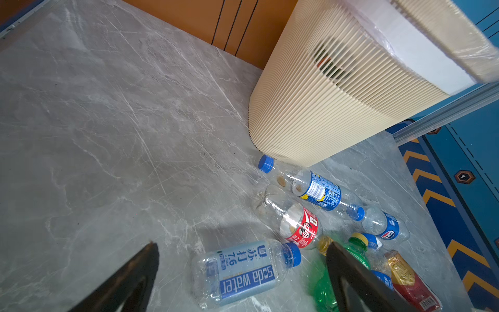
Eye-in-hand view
- Should an alarm that triggers when the blue-capped bottle at (302,182) is right of the gripper in the camera view stay silent?
- no
- If the camera image were flipped horizontally, on which side of the blue-labelled bottle at (236,272) would the green bottle at (324,297) appear, right or left?
- left
- Suppose the blue-labelled bottle at (236,272) and the green bottle at (324,297) swapped positions. From the camera's view, which side of the blue-labelled bottle at (236,272) would the green bottle at (324,297) sit on, left or right?
- left
- Working up from the photo's lower edge, would the green bottle at (324,297) be met later than the blue-capped bottle at (302,182)?
- no
- As a diptych made by cutting this image in two, which panel omits the part of the cream slatted bin at (336,89), right or left?
- left
- With the gripper at the image centre, which of its sides is more likely to bump the cream slatted bin at (336,89), left or right?
- right
